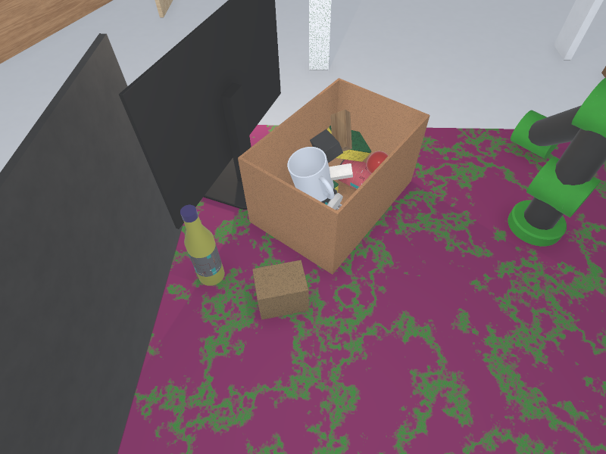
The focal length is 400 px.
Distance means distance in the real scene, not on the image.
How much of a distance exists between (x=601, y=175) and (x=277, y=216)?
921 mm

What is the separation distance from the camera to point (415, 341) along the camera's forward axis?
2.734 feet

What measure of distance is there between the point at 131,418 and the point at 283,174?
0.64 m

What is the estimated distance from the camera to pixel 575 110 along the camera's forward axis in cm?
85.3

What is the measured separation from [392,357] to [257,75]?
75.6 centimetres

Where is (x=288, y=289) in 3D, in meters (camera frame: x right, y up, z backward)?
(-0.028, -0.126, -0.808)

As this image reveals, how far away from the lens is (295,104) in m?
2.41

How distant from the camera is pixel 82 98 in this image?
971mm

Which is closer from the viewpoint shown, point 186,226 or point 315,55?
point 186,226

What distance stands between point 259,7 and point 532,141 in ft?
2.61

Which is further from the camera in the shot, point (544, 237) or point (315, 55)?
point (315, 55)

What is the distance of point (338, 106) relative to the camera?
1099 millimetres

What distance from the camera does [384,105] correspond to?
1.00 meters

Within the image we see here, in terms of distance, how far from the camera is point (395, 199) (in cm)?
106.9

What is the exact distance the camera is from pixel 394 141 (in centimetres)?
105.6

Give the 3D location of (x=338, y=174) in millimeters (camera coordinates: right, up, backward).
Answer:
(80, 117, -891)

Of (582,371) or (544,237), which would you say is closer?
(582,371)

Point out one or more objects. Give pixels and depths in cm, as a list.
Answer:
- bottle (201, 248): 81.0 cm
- monitor (207, 104): 86.1 cm
- box (281, 289): 80.8 cm
- block (341, 172): 89.1 cm
